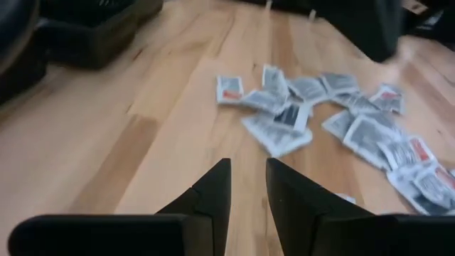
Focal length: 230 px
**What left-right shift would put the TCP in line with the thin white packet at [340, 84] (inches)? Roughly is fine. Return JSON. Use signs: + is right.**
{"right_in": 5}

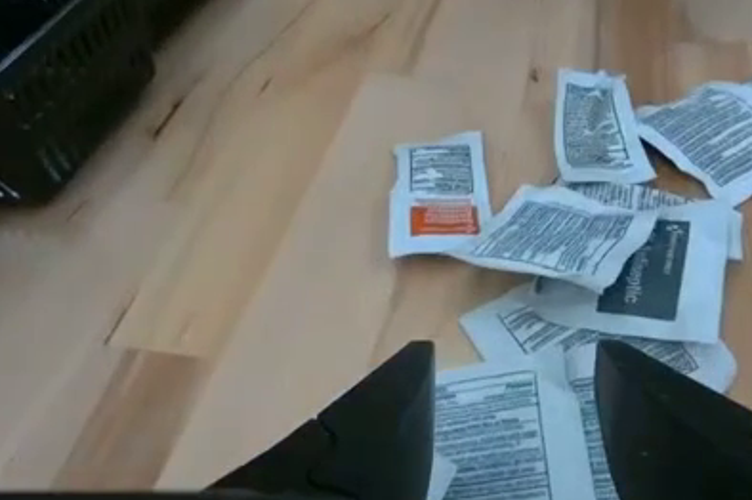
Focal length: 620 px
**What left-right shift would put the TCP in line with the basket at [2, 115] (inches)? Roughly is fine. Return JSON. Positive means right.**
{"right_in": -6}

